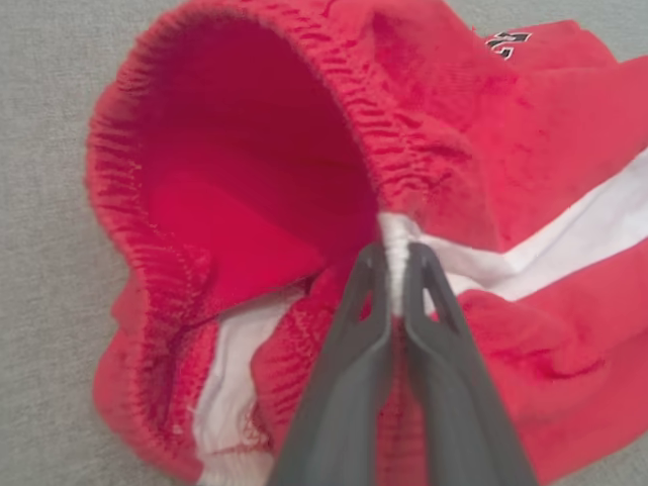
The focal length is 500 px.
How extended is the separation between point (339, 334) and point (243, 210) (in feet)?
0.235

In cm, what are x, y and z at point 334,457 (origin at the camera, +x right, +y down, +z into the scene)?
(0.2, 2.7, 6.5)

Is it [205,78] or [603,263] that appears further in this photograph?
[603,263]

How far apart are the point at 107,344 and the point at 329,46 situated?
10.4 cm

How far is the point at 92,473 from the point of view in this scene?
0.136 metres

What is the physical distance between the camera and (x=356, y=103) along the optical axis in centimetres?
10.2

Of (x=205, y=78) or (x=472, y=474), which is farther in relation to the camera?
(x=205, y=78)

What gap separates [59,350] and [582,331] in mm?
150

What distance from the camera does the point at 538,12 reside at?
32.1 centimetres

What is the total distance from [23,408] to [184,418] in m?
0.043

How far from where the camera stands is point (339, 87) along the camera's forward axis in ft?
0.336

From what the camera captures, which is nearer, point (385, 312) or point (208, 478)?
point (385, 312)

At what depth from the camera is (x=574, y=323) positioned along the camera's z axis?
14.1 cm

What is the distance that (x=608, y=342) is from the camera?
14.2 centimetres

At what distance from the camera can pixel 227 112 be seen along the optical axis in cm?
13.6

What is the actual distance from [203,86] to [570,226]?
115mm

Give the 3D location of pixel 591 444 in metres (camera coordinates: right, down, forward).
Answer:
(0.085, 0.065, 0.148)

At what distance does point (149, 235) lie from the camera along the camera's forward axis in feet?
0.448

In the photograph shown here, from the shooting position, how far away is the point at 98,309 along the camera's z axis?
0.515ft

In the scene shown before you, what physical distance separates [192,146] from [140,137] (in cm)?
1.3

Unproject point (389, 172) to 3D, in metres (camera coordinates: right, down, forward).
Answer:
(0.014, -0.014, 0.100)

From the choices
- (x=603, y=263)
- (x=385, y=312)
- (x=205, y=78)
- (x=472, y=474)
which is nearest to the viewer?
(x=472, y=474)

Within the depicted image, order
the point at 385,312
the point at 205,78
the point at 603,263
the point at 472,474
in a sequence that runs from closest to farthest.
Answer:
1. the point at 472,474
2. the point at 385,312
3. the point at 205,78
4. the point at 603,263
